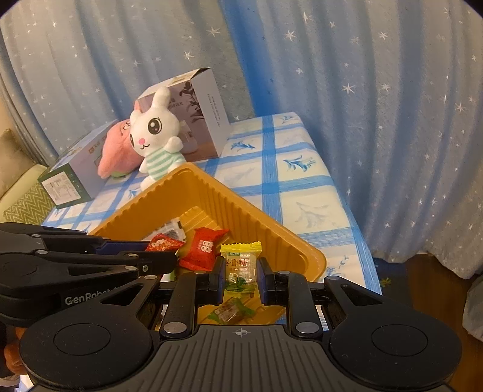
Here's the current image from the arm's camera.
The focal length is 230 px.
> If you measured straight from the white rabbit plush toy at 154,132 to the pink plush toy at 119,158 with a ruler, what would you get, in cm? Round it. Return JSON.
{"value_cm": 18}
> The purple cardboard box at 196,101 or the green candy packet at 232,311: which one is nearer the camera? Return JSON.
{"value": "green candy packet"}
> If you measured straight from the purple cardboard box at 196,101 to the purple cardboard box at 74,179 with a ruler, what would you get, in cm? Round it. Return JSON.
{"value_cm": 38}
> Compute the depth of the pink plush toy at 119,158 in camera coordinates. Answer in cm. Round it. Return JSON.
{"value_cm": 48}
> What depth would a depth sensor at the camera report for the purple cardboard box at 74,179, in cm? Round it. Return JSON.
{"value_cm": 47}
